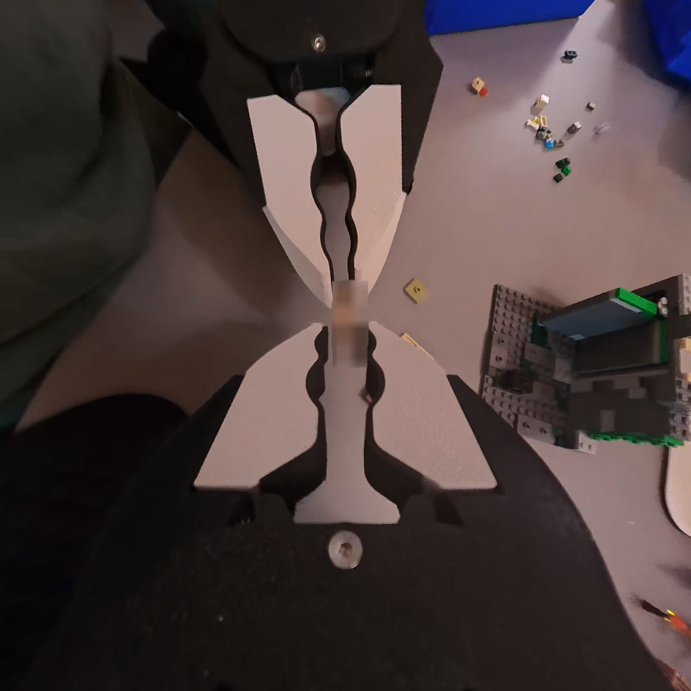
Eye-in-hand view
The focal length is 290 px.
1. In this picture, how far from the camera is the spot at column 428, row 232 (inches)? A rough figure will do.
Maybe 11 inches.
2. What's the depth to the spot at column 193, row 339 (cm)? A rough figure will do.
I'd say 21 centimetres.
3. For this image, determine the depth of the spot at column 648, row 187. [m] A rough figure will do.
Close to 0.35 metres.
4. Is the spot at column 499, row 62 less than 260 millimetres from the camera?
no
